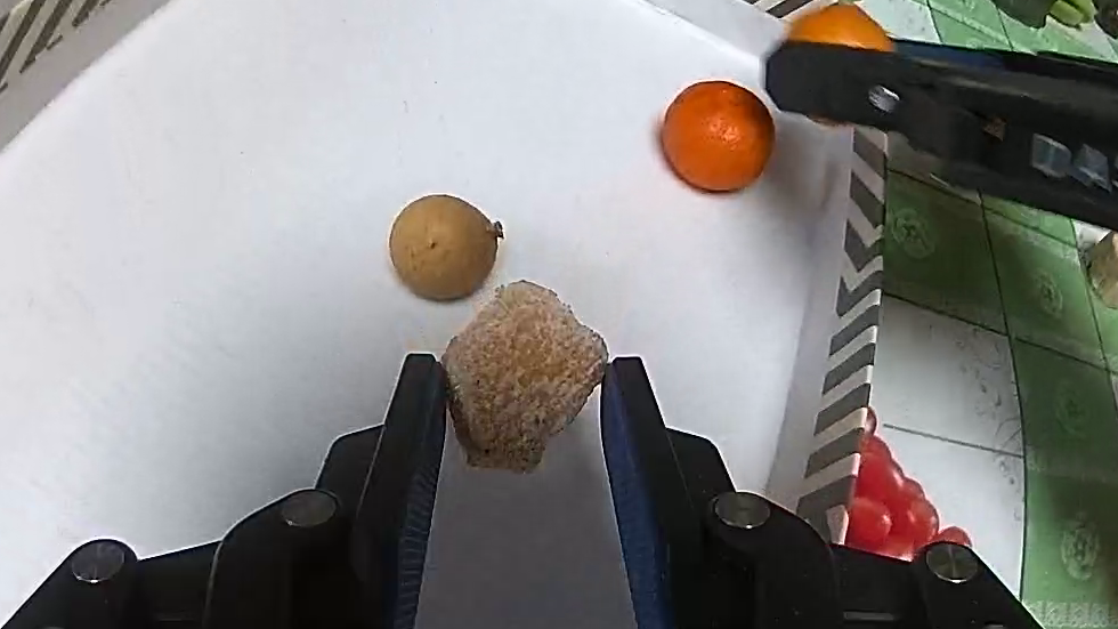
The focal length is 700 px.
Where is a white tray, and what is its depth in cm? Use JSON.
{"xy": [126, 309], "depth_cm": 14.4}
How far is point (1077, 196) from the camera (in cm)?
8.4
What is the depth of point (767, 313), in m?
0.182
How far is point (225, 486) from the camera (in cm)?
12.8
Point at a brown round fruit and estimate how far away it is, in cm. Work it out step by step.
Pixel: (443, 242)
Endpoints: (396, 217), (486, 277)
Apparent size = sqrt((486 - 396)**2 + (277 - 217)**2) = 108 px
Actual size ~ 2.4 cm
Distance = focal length * actual size / apparent size = 700 * 2.4 / 108 = 15.6 cm
